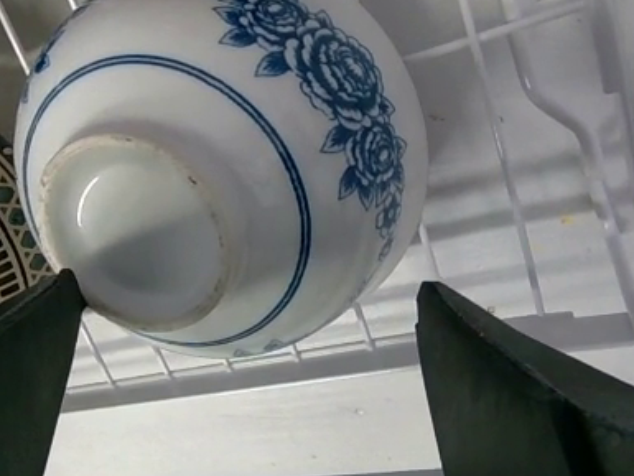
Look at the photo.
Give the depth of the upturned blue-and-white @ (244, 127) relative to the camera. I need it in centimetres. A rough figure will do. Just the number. 13
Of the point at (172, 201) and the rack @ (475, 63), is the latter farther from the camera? yep
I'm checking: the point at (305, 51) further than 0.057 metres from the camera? yep
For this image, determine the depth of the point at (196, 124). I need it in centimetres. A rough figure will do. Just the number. 13
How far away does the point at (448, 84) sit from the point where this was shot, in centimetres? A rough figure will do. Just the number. 21
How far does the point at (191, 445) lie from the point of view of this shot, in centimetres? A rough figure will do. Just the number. 32
